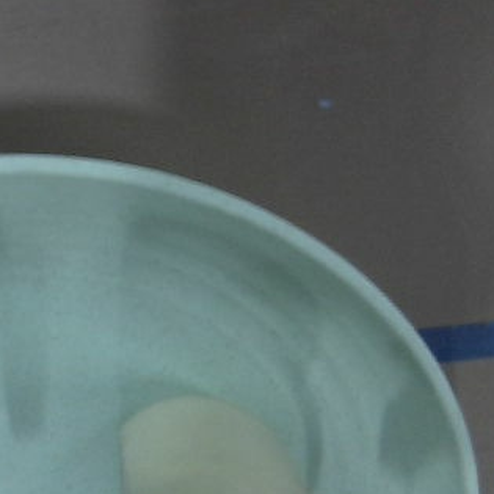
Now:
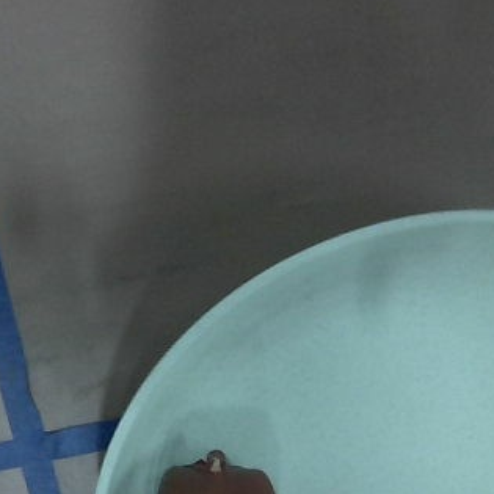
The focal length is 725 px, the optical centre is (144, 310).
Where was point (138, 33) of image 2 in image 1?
out of view
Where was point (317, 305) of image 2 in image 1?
out of view
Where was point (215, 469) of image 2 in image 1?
out of view
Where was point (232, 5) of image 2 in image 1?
out of view
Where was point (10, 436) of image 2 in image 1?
out of view
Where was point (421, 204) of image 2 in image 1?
[48, 146]
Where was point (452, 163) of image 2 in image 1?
[88, 90]
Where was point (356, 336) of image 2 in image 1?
out of view
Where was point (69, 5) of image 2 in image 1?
out of view
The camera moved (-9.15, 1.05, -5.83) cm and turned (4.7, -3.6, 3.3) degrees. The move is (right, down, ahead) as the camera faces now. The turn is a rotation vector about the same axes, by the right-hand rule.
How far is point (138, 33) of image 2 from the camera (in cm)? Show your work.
Same point in image 1: out of view, so can't triangulate
Depth by eye: about 19.1 cm
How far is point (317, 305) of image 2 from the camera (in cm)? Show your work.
Same point in image 1: out of view, so can't triangulate
Depth by eye: about 21.1 cm
